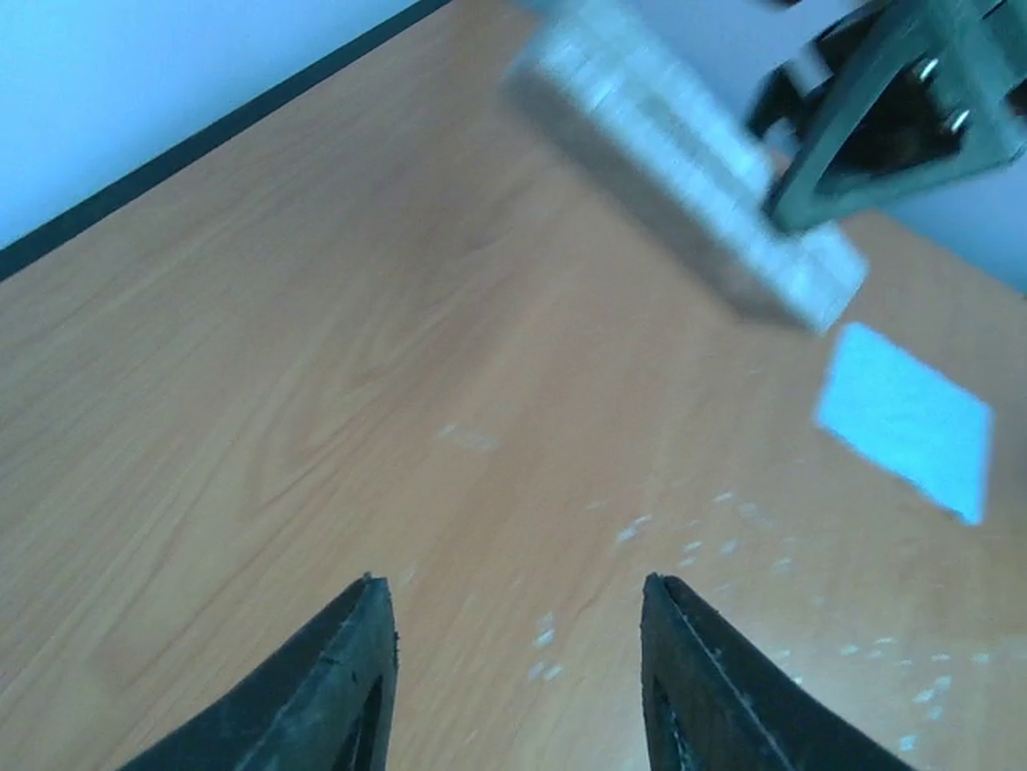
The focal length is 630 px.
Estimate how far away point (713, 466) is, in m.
0.420
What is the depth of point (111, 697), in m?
0.267
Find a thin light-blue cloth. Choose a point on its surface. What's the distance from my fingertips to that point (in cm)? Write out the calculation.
Where the fingertips would meet: pixel (517, 617), depth ≈ 9.5 cm
Thin light-blue cloth: pixel (893, 408), depth ≈ 49.9 cm
Forward = object depth − fingertip depth = 49.9 − 9.5 = 40.4 cm
Right of the fingertips ≈ 30.7 cm
Down from the fingertips ≈ -1.8 cm
Total distance = √(forward² + right² + down²) = √(40.4² + 30.7² + (-1.8)²) = 50.8 cm
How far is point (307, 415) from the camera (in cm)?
36.1
